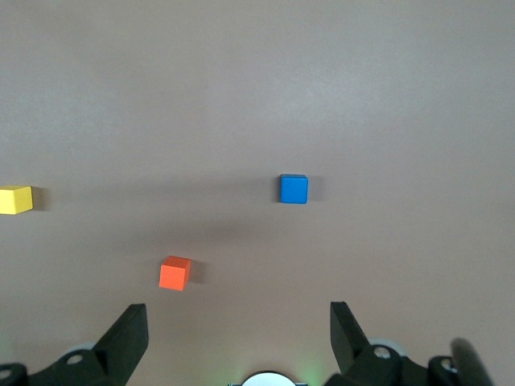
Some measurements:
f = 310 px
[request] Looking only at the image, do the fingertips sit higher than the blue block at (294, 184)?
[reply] No.
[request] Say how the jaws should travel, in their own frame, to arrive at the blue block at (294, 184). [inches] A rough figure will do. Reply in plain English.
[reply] It's 3 inches to the right, 1 inch up and 17 inches forward.
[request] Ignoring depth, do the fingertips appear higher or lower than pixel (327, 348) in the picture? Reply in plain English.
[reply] In the picture, the fingertips appear higher than pixel (327, 348).
